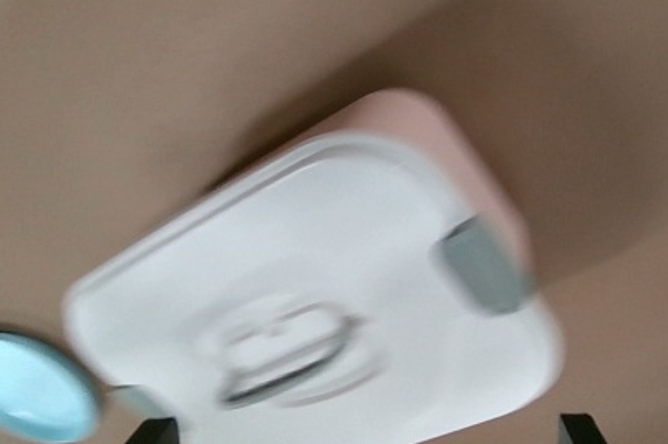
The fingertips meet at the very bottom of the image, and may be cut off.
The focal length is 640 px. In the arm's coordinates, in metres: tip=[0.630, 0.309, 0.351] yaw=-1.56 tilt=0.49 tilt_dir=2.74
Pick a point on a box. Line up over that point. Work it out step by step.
Box: pixel (315, 308)
Going straight down, the gripper lands at: (491, 20)
Error right in the picture ~ -0.094 m
Error up in the picture ~ -0.151 m
Picture right, in the arm's axes = (cos(yaw), sin(yaw)) = (cos(-1.56), sin(-1.56)) = (0.011, -1.000)
Picture up, in the arm's axes = (-sin(yaw), cos(yaw)) = (1.000, 0.011)
Move = error right * picture right + error up * picture up = -0.094 * (0.011, -1.000) + (-0.151) * (1.000, 0.011) = (-0.152, 0.092) m
Goal = tip + move = (0.630, 0.309) + (-0.152, 0.092) = (0.478, 0.401) m
Length of the move = sqrt((-0.152)**2 + 0.092**2) = 0.178 m
Already lined up (within 0.02 m)? 0.178 >= 0.02, so no
